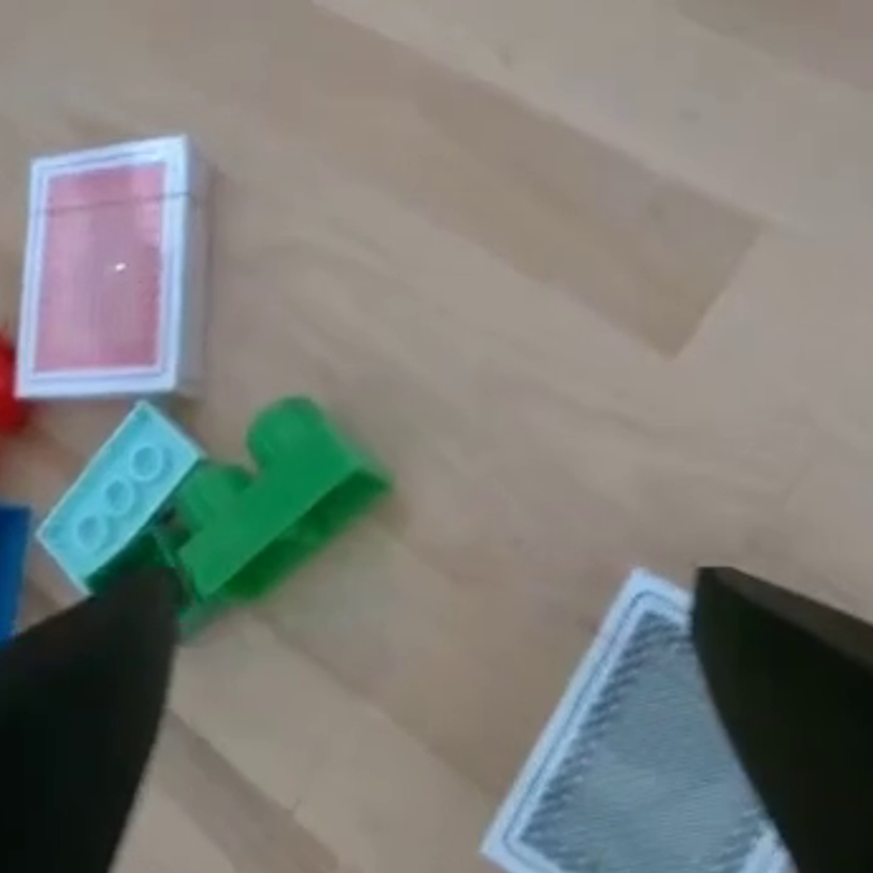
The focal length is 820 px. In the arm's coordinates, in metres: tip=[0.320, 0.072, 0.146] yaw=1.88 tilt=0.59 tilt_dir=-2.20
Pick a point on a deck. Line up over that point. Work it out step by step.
Deck: pixel (641, 757)
Spot straight below the gripper: (572, 570)
Offset right in the picture ≈ 0.019 m
Offset up in the picture ≈ -0.049 m
Picture right, in the arm's axes = (cos(yaw), sin(yaw)) = (cos(1.88), sin(1.88)) = (-0.304, 0.953)
Picture up, in the arm's axes = (-sin(yaw), cos(yaw)) = (-0.953, -0.304)
Move = offset right * picture right + offset up * picture up = 0.019 * (-0.304, 0.953) + (-0.049) * (-0.953, -0.304) = (0.041, 0.033) m
Goal = tip + move = (0.320, 0.072) + (0.041, 0.033) = (0.361, 0.105) m
Length of the move = sqrt(0.041^2 + 0.033^2) = 0.053 m
Already lined up (within 0.02 m)? 0.053 >= 0.02, so no
